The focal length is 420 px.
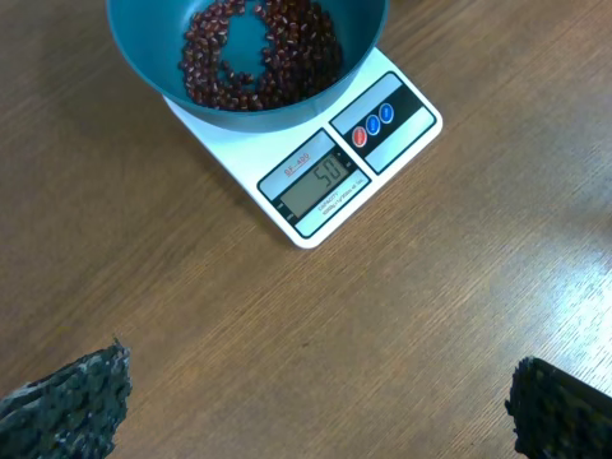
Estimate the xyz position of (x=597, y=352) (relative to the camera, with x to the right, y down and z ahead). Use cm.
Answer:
(21.7, 9.2, 29.4)

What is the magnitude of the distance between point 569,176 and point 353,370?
23.2cm

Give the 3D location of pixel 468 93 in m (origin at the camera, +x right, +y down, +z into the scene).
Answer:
(0.138, -0.115, 0.342)

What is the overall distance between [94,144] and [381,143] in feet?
0.76

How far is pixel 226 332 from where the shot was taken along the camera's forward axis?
306 mm

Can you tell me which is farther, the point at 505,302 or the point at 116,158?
the point at 116,158

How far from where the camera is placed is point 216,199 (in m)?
0.33

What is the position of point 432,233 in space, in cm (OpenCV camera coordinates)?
(9.9, 0.3, 31.7)

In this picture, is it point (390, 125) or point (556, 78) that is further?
point (556, 78)

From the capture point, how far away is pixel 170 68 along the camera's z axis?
0.30 m

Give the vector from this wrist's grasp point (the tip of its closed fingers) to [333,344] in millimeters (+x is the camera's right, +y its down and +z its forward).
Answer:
(16, 50, 207)

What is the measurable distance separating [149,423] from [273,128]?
0.22 m

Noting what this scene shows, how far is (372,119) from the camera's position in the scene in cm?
31.9

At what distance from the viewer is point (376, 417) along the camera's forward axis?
0.29 meters

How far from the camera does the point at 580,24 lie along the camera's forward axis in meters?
0.35

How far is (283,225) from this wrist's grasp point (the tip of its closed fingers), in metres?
0.21

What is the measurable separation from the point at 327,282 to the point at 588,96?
27.4 cm

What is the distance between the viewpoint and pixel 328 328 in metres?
0.30

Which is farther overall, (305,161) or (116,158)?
(116,158)

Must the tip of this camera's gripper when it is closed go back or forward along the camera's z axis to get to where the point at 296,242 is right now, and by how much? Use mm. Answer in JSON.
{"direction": "forward", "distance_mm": 209}

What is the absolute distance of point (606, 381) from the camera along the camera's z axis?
0.951 ft

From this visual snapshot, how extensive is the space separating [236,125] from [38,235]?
0.619 ft

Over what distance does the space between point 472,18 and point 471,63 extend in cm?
4.5

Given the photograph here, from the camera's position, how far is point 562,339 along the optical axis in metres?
0.30

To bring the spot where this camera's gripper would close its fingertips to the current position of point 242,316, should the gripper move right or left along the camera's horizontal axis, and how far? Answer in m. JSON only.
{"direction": "left", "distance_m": 0.050}
